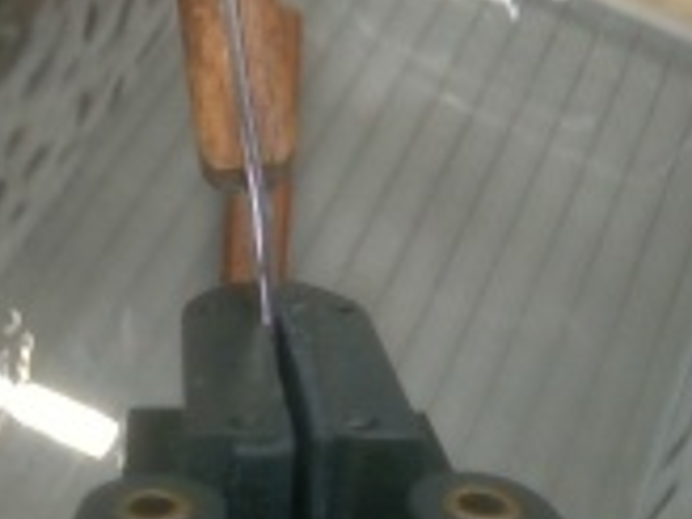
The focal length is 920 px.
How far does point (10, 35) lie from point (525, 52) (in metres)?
0.137

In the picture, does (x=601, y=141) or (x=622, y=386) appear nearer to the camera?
(x=622, y=386)

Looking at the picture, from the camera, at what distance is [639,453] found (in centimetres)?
21.8

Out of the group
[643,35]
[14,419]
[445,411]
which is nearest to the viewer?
[14,419]

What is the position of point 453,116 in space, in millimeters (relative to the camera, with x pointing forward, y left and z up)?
(248, -27, 37)

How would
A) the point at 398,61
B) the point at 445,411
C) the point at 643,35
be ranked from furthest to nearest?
1. the point at 643,35
2. the point at 398,61
3. the point at 445,411

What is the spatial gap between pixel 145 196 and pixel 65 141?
0.082 ft

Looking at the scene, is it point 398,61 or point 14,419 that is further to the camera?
point 398,61

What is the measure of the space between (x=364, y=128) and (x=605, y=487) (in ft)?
0.336

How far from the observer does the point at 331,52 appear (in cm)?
24.9

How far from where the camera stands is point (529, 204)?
0.242 metres

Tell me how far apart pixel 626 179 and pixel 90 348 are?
0.470 feet

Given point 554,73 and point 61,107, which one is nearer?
point 61,107

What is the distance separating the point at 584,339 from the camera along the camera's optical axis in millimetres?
228

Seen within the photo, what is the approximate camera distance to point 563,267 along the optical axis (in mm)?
235

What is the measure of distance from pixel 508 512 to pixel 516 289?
6.27 inches

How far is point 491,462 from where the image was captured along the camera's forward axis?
209 millimetres

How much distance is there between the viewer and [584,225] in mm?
242

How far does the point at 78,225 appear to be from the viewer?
0.691 ft

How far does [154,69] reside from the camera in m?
0.234

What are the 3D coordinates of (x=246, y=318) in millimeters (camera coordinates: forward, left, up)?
(102, 11, -7)

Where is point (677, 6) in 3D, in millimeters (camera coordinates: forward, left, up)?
(274, -89, 69)

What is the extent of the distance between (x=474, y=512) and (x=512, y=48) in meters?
0.207
